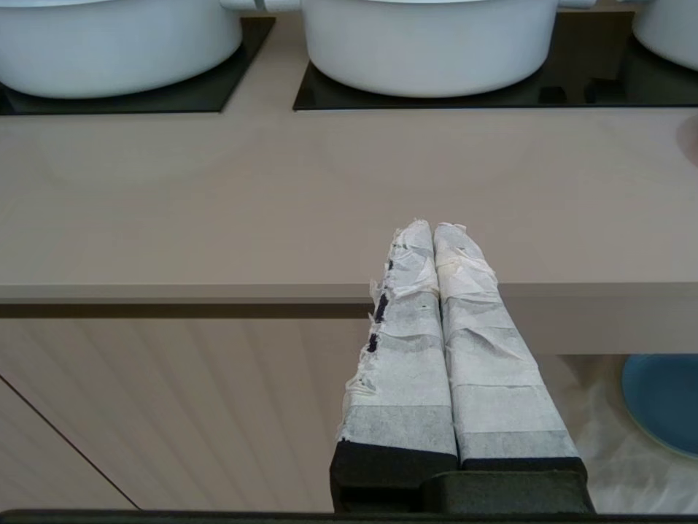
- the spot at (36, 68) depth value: 54.9 cm
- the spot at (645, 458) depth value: 62.7 cm
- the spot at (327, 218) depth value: 38.7 cm
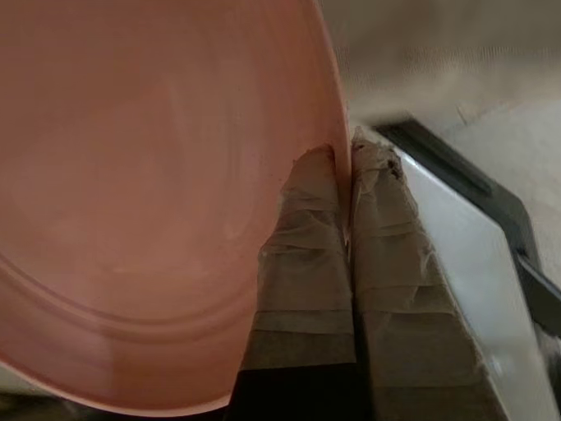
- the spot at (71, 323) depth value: 21.2 cm
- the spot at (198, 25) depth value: 16.4 cm
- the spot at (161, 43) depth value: 17.6 cm
